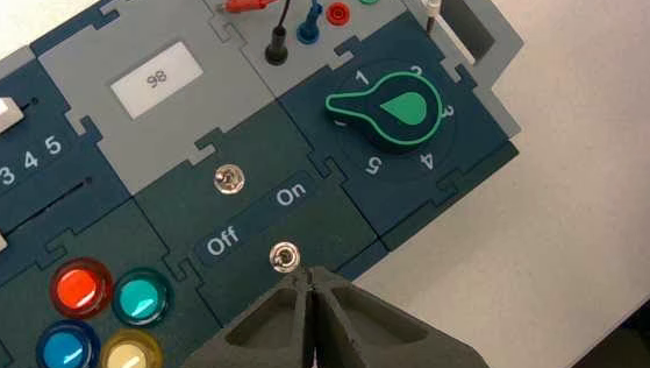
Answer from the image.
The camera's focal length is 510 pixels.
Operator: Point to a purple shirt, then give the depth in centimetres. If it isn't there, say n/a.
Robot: n/a
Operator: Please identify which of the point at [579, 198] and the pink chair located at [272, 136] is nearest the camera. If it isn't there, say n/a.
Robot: n/a
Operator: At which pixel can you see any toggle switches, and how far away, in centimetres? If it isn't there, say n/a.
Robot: [283, 256], 28.0 cm
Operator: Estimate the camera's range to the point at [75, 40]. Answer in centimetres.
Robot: Estimated at 28.1 cm.
